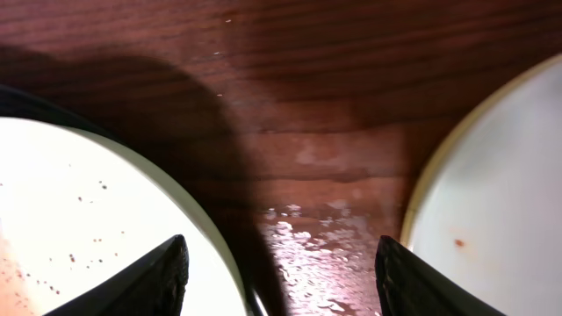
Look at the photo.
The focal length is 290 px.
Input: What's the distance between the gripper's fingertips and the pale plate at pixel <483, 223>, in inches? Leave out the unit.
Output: 4.1
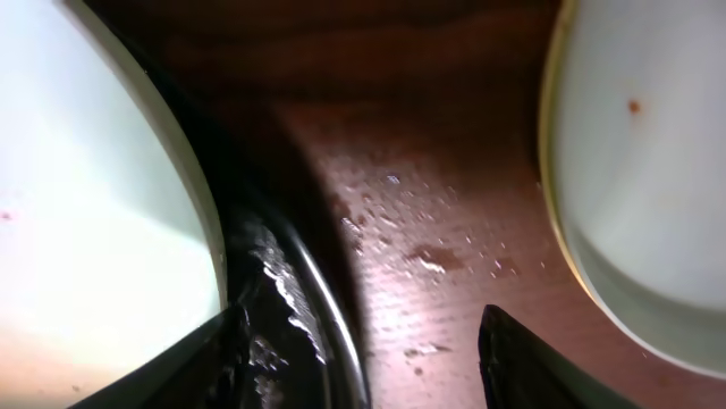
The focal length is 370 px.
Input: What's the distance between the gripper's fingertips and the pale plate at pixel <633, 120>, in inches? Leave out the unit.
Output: 3.9
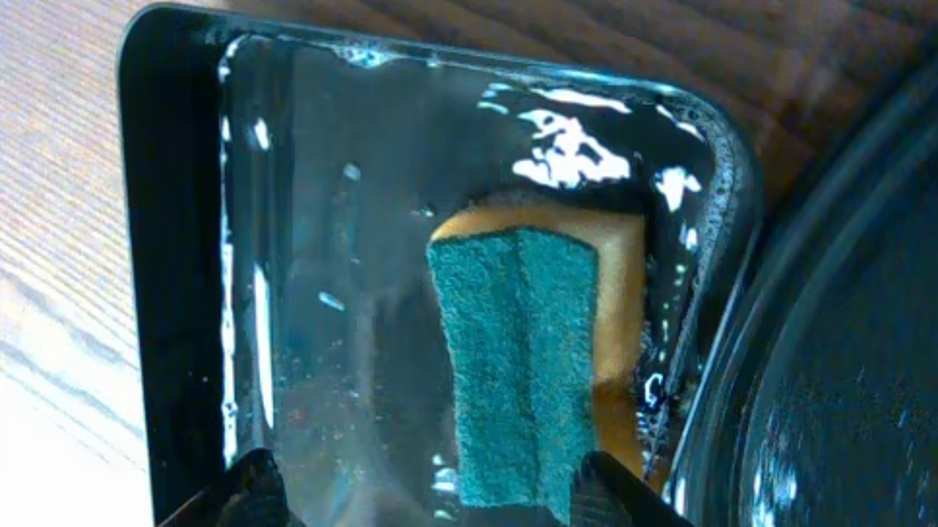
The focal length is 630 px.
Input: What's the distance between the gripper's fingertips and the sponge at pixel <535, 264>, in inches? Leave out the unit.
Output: 3.1
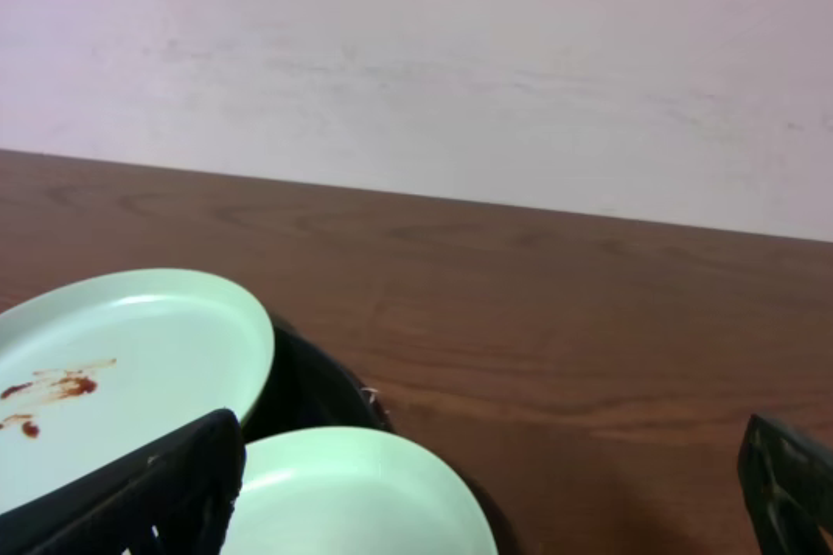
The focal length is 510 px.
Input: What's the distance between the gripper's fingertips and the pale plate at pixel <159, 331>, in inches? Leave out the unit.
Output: 12.6
